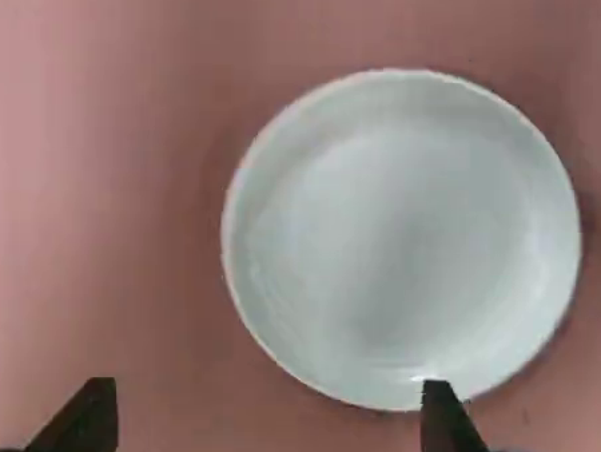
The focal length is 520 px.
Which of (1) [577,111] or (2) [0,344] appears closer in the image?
(1) [577,111]

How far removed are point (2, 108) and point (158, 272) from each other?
0.481 feet

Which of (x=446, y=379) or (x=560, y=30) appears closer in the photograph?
(x=560, y=30)

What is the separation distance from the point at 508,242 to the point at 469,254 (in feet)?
0.076

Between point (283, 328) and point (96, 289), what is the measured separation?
0.134 metres

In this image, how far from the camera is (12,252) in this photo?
14.16 inches

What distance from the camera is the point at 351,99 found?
0.293 metres

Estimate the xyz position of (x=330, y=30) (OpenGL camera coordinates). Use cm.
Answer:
(1.7, 11.2, -29.4)

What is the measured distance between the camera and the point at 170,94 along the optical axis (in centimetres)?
31.6

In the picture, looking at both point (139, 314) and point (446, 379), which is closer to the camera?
point (446, 379)

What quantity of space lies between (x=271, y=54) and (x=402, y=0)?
7.9 centimetres

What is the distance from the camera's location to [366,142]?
30.4 cm

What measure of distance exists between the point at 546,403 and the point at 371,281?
0.138m

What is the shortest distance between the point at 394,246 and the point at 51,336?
25.2cm

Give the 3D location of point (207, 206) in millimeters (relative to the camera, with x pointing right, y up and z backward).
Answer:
(-59, 12, -331)

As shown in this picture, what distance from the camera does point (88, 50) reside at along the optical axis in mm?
316

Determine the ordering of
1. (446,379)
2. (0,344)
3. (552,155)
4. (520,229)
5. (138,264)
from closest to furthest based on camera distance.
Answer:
1. (552,155)
2. (520,229)
3. (446,379)
4. (138,264)
5. (0,344)

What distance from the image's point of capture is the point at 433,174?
304 millimetres

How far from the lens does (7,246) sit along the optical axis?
0.359 m

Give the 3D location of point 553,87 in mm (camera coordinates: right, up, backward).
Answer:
(140, 77, -284)

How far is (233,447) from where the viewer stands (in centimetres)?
37.3

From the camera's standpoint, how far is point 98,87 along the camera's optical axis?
1.054ft

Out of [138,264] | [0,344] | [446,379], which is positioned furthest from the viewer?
[0,344]
